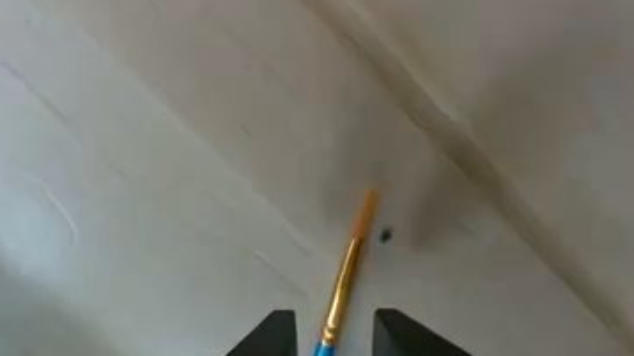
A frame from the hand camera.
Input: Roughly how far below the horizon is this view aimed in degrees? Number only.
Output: 67
